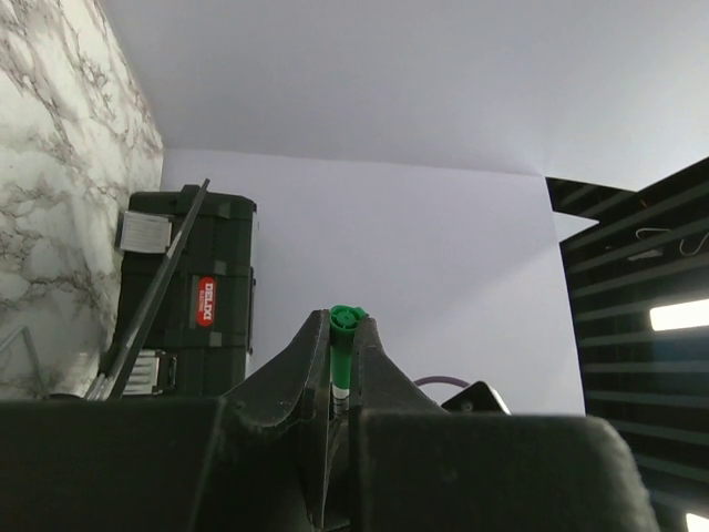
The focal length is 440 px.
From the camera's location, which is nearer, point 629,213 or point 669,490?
point 669,490

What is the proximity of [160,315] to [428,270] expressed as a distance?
1.911ft

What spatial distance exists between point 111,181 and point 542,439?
74.9 cm

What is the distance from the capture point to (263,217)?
983 millimetres

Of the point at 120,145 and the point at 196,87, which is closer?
the point at 120,145

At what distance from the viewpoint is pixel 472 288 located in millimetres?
1013

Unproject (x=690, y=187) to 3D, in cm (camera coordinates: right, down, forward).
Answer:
(194.6, -48.7, 250.5)

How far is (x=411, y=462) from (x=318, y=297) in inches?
36.64

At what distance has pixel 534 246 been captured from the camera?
3.493 feet

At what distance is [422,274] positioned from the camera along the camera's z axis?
1006 millimetres

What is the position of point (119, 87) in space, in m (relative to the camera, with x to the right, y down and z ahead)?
(-0.374, -0.289, 0.674)

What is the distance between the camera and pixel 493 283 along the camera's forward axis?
3.357 ft

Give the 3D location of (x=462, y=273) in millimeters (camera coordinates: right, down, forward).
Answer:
(246, 4, 1019)

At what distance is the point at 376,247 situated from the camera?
39.65 inches

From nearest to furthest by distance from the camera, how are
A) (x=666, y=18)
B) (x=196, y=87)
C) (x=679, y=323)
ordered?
1. (x=666, y=18)
2. (x=196, y=87)
3. (x=679, y=323)

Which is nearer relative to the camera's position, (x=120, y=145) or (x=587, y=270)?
(x=120, y=145)

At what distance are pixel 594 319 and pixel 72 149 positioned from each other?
10.573 feet

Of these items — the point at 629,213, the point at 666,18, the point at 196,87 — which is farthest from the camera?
the point at 629,213

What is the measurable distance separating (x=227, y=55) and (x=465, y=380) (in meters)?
0.790

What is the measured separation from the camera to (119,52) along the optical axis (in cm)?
67.0

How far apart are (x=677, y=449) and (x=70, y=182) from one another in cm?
311.2

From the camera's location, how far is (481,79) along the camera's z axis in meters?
0.769

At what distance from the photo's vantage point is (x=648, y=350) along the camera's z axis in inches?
103.27
